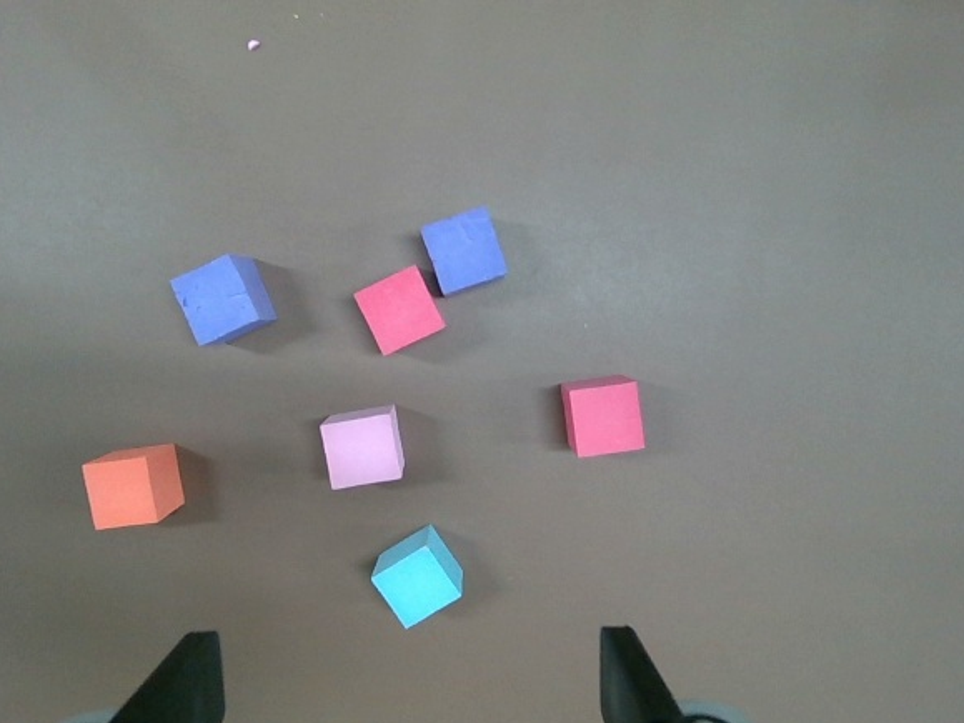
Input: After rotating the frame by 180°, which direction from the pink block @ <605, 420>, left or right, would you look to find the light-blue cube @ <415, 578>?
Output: right
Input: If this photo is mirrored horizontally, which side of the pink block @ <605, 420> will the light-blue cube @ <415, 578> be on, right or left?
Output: right
